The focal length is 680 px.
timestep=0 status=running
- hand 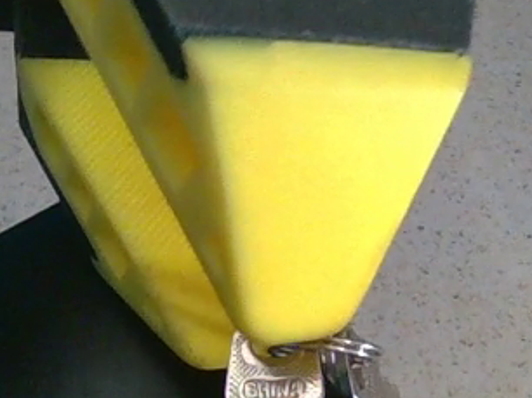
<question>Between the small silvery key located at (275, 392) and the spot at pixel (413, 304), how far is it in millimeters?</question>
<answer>252 mm.</answer>
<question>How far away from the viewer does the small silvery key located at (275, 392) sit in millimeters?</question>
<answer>93 mm.</answer>
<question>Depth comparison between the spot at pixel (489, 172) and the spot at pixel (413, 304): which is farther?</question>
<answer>The spot at pixel (489, 172).</answer>
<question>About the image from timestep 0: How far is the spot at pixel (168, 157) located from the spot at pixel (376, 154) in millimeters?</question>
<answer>24 mm.</answer>
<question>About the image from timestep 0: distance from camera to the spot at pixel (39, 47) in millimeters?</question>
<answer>119 mm.</answer>
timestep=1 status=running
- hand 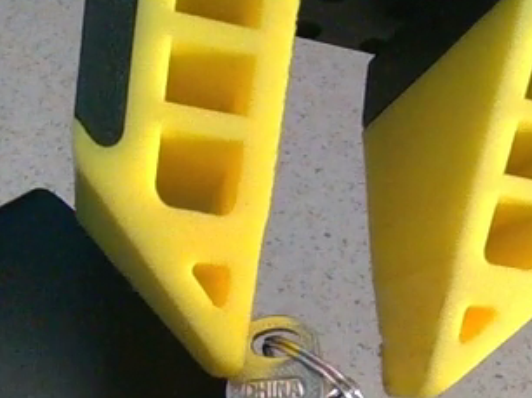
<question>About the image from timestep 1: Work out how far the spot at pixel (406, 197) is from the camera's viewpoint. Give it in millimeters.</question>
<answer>113 mm.</answer>
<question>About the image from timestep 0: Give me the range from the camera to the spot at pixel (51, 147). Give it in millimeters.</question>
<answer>125 mm.</answer>
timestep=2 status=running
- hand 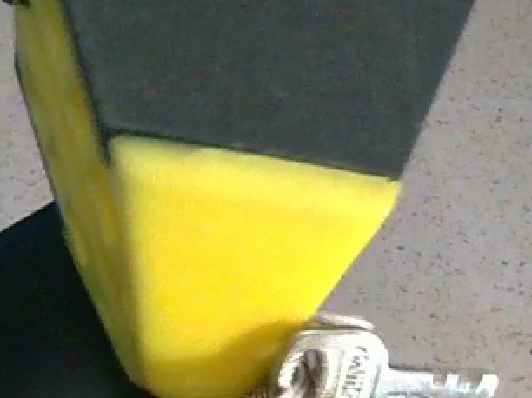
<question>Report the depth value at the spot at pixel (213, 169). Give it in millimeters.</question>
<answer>74 mm.</answer>
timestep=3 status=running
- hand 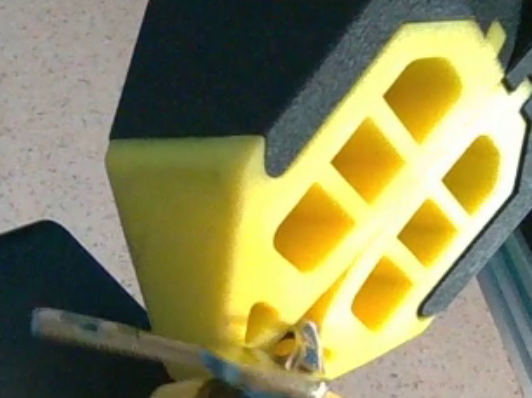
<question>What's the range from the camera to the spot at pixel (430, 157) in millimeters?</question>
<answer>97 mm.</answer>
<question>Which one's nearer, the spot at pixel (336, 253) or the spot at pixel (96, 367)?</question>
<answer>The spot at pixel (336, 253).</answer>
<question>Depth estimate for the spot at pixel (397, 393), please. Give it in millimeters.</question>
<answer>356 mm.</answer>
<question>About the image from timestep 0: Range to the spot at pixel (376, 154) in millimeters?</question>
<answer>77 mm.</answer>
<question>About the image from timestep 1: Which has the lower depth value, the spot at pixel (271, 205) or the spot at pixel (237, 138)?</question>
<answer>The spot at pixel (237, 138).</answer>
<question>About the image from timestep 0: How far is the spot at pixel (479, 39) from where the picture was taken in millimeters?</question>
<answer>473 mm.</answer>
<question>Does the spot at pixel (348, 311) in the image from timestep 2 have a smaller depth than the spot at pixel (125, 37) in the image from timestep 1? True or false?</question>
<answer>False.</answer>
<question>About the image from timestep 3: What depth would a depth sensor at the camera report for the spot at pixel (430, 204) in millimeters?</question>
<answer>102 mm.</answer>
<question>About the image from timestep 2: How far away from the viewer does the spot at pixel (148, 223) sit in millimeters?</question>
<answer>74 mm.</answer>
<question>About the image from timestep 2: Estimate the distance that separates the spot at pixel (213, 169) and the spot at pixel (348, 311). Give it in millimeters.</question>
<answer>283 mm.</answer>
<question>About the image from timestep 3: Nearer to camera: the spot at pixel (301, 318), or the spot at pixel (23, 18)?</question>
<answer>The spot at pixel (301, 318).</answer>
